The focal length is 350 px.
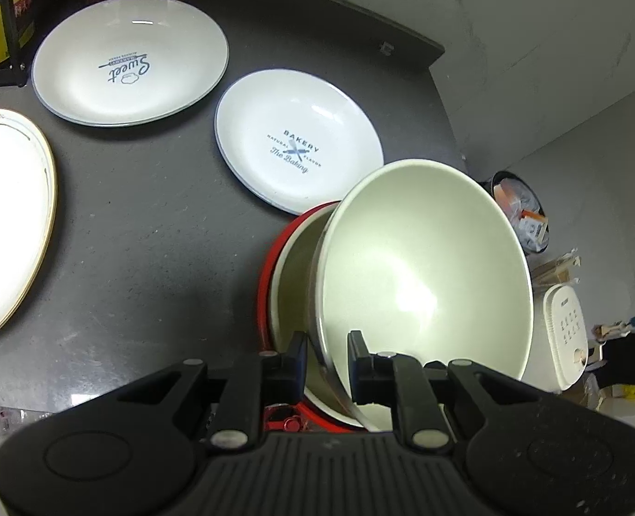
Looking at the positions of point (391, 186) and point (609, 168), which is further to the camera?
point (609, 168)

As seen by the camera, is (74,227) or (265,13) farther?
(265,13)

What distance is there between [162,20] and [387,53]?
0.342 m

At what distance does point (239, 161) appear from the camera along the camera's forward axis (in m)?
0.278

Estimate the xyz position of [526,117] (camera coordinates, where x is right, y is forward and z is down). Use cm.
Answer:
(51.0, 68.2, -34.7)

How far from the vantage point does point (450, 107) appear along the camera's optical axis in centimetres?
65.6

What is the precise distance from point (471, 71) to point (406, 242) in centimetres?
54.3

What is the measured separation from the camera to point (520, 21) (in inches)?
16.09

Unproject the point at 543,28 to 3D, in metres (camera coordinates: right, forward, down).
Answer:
(0.399, 0.412, -0.412)

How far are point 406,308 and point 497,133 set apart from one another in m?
0.763

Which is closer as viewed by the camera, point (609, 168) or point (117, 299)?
point (117, 299)

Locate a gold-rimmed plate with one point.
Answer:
(1,226)

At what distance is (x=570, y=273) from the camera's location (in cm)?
64.4

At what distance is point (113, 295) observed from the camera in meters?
0.218

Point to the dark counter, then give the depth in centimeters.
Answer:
[149, 235], 24.3 centimeters

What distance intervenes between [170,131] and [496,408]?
1.014 feet

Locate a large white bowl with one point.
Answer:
(425, 272)

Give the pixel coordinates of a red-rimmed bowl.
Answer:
(268, 280)

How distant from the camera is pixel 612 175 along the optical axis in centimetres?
61.7

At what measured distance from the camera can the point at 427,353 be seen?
7.99 inches

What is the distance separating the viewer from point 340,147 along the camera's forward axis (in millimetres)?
343
